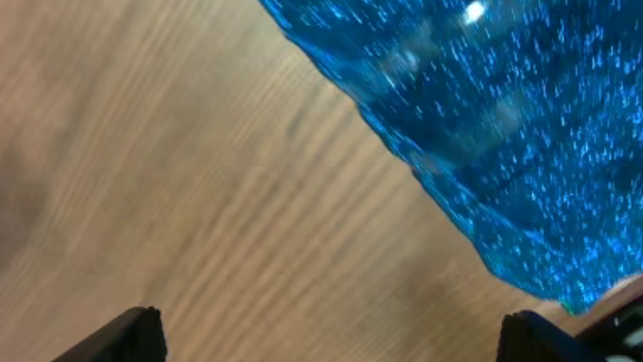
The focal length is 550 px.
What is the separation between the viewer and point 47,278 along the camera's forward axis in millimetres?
347

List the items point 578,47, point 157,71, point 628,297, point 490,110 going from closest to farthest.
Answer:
point 578,47, point 490,110, point 157,71, point 628,297

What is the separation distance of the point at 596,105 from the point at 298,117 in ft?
0.432

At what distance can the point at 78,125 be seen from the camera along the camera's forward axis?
0.939 feet

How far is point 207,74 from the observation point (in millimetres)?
261

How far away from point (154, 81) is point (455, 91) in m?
0.145

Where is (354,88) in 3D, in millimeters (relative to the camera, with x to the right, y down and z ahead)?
(14, -40, 236)

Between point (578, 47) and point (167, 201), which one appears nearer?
point (578, 47)

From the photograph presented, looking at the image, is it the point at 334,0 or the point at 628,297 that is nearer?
the point at 334,0

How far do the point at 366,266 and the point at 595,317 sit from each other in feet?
0.419

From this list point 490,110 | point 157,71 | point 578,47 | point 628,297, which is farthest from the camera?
point 628,297

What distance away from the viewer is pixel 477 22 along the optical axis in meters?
0.208

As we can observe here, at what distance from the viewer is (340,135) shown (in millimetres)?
268

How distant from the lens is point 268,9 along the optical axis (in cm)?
22.5

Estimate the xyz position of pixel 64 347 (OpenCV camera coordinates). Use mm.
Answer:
(-173, 112, 377)

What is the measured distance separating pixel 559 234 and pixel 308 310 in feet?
0.496

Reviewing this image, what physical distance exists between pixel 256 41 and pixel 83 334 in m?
0.240

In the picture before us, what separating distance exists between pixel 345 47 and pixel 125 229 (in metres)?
0.175

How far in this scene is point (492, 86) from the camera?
21.9 cm

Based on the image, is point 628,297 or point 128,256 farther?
point 128,256

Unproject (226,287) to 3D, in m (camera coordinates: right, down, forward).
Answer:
(-0.056, 0.062, 0.329)

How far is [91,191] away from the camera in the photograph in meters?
0.307

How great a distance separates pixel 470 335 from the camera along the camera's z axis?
0.322 m
